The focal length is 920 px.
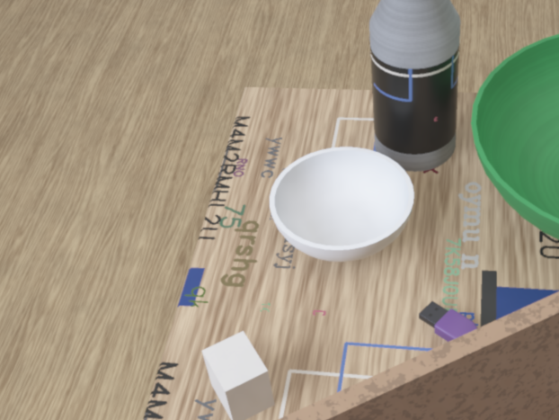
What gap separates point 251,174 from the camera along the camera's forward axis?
2.002 feet

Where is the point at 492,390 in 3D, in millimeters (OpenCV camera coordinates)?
(88, 75, 380)

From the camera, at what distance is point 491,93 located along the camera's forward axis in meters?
0.57

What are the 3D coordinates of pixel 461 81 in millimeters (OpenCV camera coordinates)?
(326, -230, 1654)

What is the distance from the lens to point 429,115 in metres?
0.56

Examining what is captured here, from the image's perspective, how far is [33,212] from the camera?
1.54m

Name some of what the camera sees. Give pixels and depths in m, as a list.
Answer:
- bottle [415,63]: 0.533 m
- block [238,378]: 0.462 m
- plug [446,321]: 0.501 m
- bowl [341,203]: 0.577 m

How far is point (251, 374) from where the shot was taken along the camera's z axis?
1.518ft

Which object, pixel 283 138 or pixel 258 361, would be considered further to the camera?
pixel 283 138

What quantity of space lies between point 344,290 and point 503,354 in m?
0.18

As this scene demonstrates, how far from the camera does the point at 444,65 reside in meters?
0.54

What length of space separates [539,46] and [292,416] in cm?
34.7

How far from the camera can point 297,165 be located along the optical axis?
1.864ft

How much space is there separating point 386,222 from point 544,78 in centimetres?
14.7

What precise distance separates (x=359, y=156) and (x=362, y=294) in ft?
0.30

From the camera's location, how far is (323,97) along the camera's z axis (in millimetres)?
657

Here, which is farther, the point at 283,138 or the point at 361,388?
the point at 283,138
